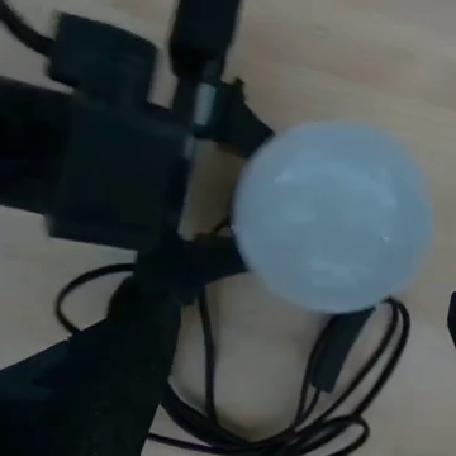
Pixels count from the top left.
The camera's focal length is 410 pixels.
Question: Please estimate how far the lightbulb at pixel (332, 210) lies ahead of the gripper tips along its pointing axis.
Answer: About 1.7 cm.

